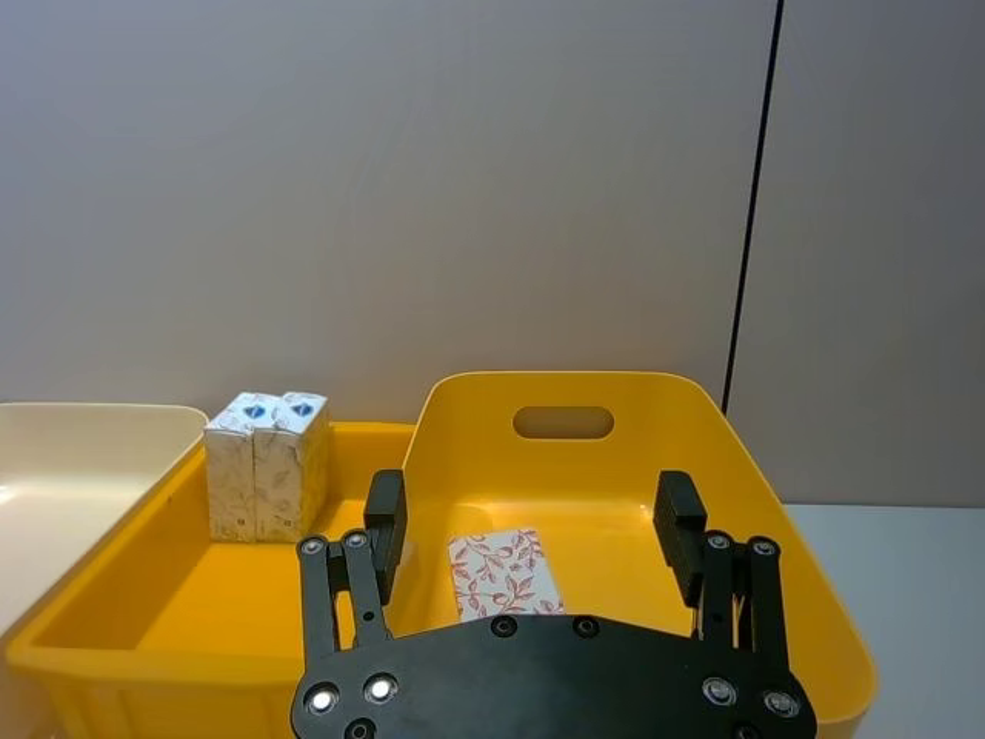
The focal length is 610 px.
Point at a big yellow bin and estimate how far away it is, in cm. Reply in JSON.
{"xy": [170, 639], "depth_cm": 37.9}
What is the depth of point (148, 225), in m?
0.46
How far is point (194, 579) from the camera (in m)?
0.43
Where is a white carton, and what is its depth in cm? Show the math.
Position in the image: (293, 442)
Edges: (291, 393), (291, 541)
Apparent span = 541 − 393 = 148 px
Real span ≈ 11.2 cm
Distance = focal length × real span ÷ apparent span = 610 × 11.2 ÷ 148 = 46.2 cm
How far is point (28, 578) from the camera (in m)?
0.43
